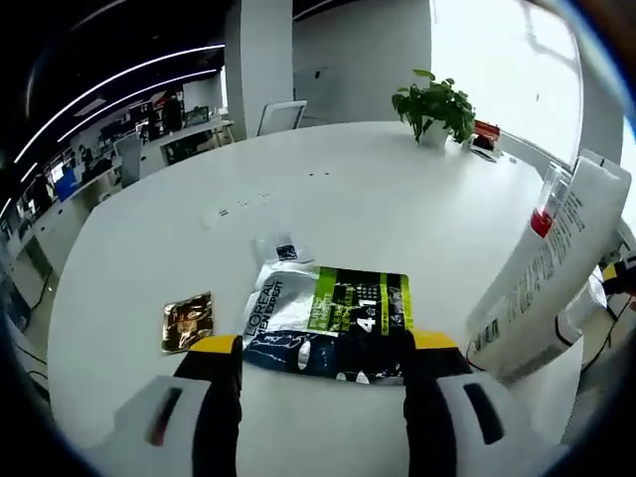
> need distance point (318,99) to point (352,223)
1) 72.3 cm
2) 324.8 cm
3) 153.2 cm
2
> need distance point (376,191) to point (231,297)
1) 30.7 cm
2) 14.6 cm
1
> need distance point (495,190) to point (425,228)
1) 80.7 cm
2) 38.2 cm
2
> Could you check which is nearer to the camera, point (318,99) or point (352,223)?
1) point (318,99)
2) point (352,223)
2
> Would you say point (231,297) is behind point (376,191), depth-wise, from the camera's view?
1) No
2) Yes
1
